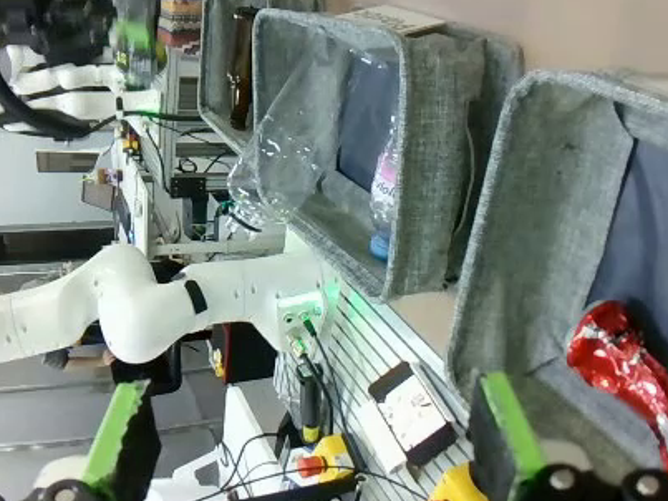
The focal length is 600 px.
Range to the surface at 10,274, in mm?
approximately 4476 mm
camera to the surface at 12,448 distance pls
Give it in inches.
approximately 124.0 in
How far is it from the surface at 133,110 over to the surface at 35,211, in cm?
approximately 342.7 cm
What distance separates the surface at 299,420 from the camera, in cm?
approximately 117.2 cm
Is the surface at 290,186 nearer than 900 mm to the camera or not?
yes
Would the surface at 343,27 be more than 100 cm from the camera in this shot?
no
